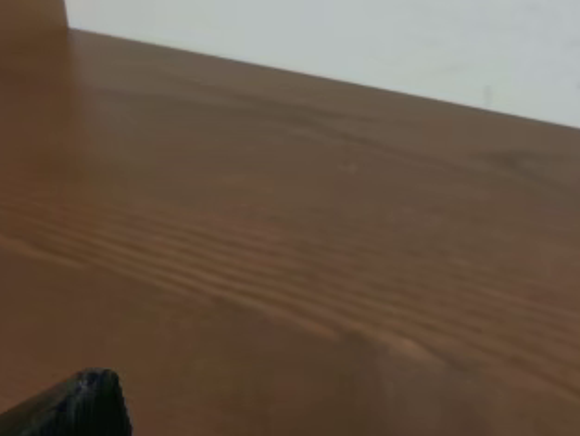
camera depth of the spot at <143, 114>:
56.6cm.
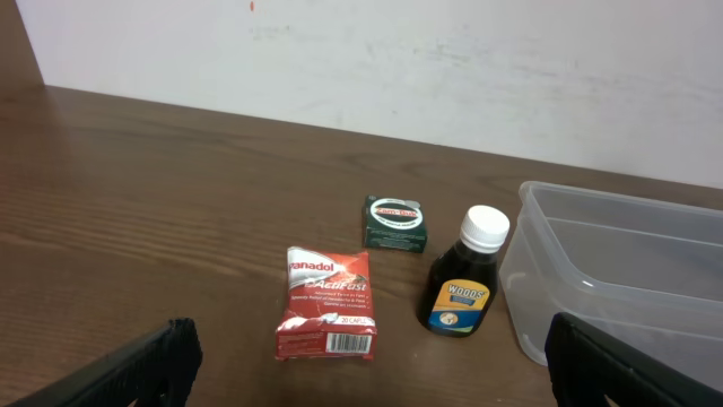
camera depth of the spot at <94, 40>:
55.8cm.
